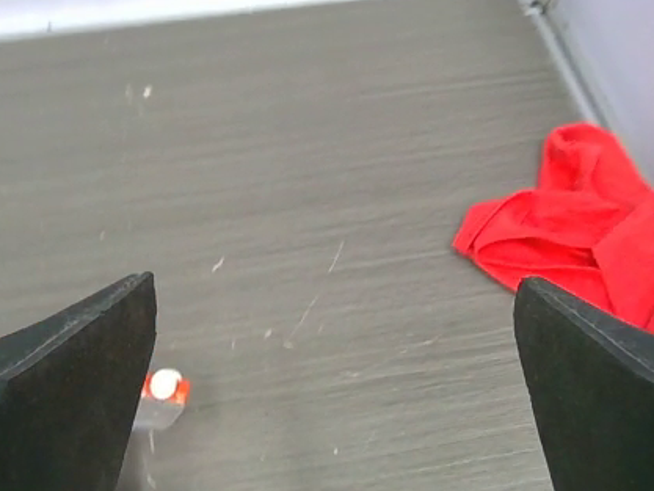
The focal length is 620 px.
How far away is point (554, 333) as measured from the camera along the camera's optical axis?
0.400 feet

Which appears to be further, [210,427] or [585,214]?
[585,214]

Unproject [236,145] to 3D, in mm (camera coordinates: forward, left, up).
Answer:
(548, 81, 90)

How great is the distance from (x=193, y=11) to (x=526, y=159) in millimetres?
381

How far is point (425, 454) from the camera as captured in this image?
1.321ft

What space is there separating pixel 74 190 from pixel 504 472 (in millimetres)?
403

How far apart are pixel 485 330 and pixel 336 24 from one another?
0.360m

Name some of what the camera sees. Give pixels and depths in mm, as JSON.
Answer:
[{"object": "slider", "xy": [165, 385], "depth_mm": 360}]

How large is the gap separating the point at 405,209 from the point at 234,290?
0.152m

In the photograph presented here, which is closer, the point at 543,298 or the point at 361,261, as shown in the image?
the point at 543,298

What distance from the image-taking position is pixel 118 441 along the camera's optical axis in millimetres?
128

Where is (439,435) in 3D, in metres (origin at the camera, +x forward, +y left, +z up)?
(0.408, -0.074, -0.124)

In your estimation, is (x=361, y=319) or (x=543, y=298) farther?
(x=361, y=319)

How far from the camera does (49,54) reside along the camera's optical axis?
0.623 metres

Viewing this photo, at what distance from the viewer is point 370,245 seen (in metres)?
0.486

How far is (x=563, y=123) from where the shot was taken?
21.51 inches

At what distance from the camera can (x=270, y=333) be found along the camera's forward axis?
452 millimetres

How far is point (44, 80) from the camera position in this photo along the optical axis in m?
0.602
